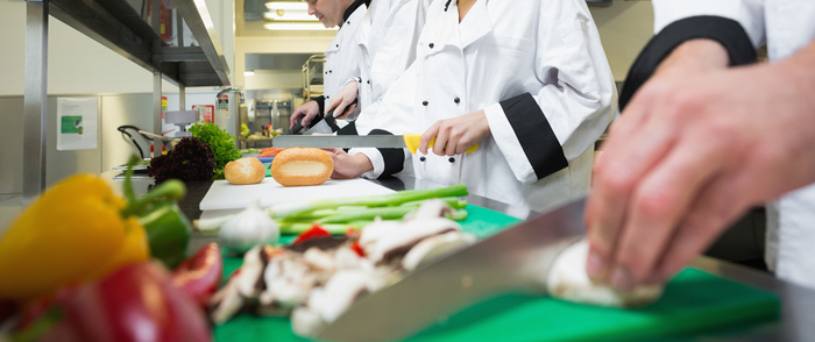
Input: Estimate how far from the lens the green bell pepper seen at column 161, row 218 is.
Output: 456 millimeters.
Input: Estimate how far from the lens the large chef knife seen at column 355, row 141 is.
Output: 1020 millimeters.
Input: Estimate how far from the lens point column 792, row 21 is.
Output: 591 millimeters.
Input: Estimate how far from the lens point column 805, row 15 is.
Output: 579 millimeters.
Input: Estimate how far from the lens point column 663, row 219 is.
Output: 330 millimeters.
